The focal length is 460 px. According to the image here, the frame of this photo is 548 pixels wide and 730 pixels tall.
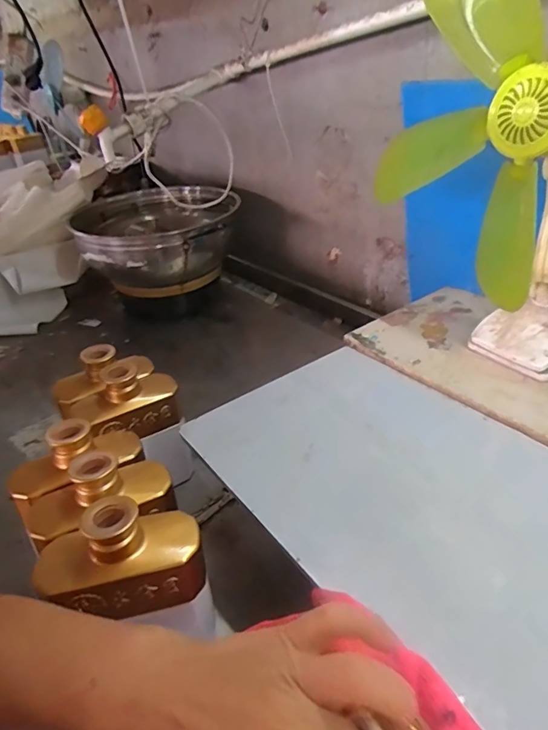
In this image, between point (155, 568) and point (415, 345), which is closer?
point (155, 568)

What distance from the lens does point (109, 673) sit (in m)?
0.220

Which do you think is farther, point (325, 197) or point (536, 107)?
point (325, 197)

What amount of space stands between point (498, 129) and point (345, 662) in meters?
0.408

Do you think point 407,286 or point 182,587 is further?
point 407,286

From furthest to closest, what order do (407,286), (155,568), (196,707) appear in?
(407,286) > (155,568) > (196,707)

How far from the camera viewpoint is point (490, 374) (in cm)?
48.7

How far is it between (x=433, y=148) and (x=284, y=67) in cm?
34.1

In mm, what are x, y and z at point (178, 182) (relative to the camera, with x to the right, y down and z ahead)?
(-215, -409, 1038)

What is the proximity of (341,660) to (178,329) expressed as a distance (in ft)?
2.517

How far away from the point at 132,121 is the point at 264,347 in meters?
0.457

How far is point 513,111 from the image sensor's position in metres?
0.373

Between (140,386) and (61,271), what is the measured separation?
0.537 meters

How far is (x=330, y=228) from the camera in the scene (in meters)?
0.806

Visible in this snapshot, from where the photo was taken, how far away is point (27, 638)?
250 millimetres

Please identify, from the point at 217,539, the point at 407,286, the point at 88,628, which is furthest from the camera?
the point at 407,286

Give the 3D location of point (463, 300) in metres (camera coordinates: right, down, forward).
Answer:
(0.259, -0.089, 0.632)

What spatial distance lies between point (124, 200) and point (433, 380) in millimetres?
756

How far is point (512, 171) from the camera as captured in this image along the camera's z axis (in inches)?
15.71

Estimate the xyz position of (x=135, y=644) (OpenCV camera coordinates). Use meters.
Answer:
(-0.070, 0.141, 0.233)

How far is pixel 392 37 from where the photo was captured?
57.2 centimetres

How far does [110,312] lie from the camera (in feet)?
3.019

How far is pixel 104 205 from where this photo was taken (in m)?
0.921
